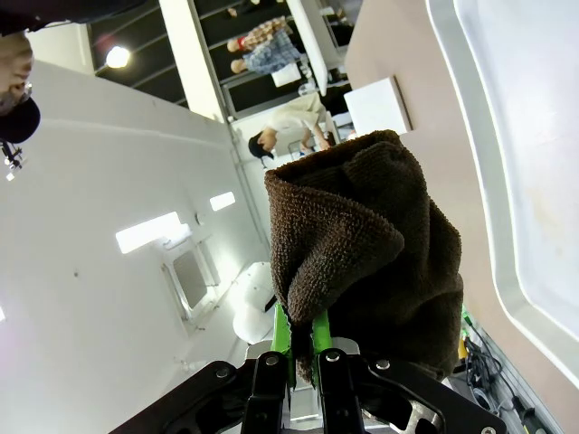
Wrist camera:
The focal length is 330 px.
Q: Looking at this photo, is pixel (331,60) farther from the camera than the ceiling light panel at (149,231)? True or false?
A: False.
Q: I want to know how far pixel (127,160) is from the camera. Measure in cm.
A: 275.1 cm.
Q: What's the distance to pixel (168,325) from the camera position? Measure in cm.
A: 262.8 cm.
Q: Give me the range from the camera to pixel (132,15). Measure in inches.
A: 191.2 in.
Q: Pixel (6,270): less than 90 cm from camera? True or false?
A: False.
